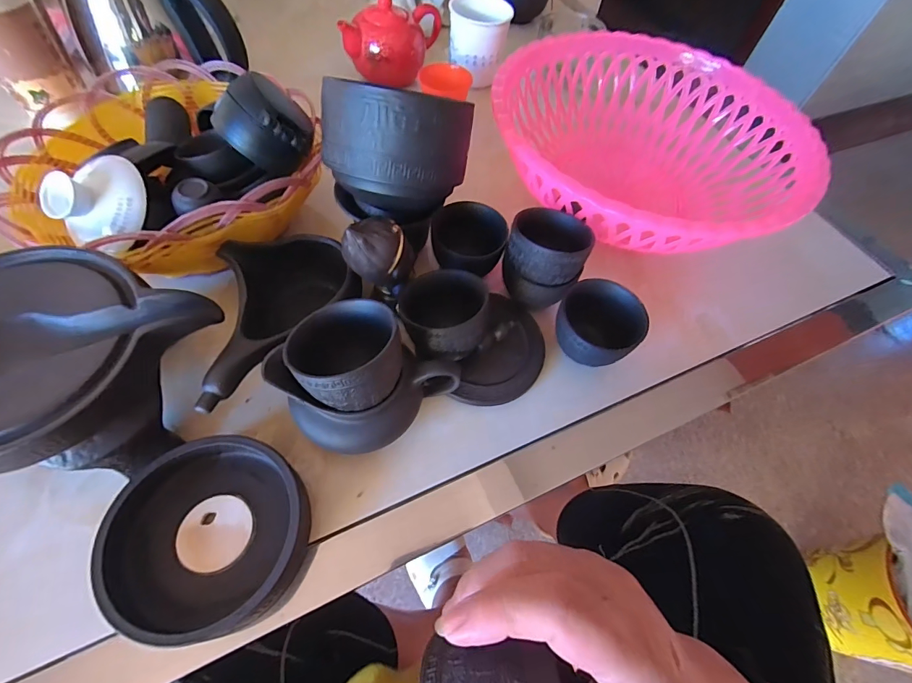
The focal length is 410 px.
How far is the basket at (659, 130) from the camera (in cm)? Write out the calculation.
Endpoints: (490, 96), (827, 187)
Actual span ≈ 30.9 cm
Apparent span = √((827 - 490)² + (187 - 96)²) = 349 px
Distance from the camera = focal length × actual span / apparent span = 410 × 30.9 / 349 = 36.3 cm
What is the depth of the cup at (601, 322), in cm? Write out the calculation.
Endpoints: (555, 322), (649, 322)
Actual span ≈ 6.6 cm
Apparent span = 649 - 555 = 94 px
Distance from the camera = focal length × actual span / apparent span = 410 × 6.6 / 94 = 28.8 cm
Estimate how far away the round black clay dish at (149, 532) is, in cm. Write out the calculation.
Endpoints: (94, 541), (309, 541)
Actual span ≈ 11.4 cm
Apparent span = 309 - 94 = 215 px
Distance from the camera = focal length × actual span / apparent span = 410 × 11.4 / 215 = 21.7 cm
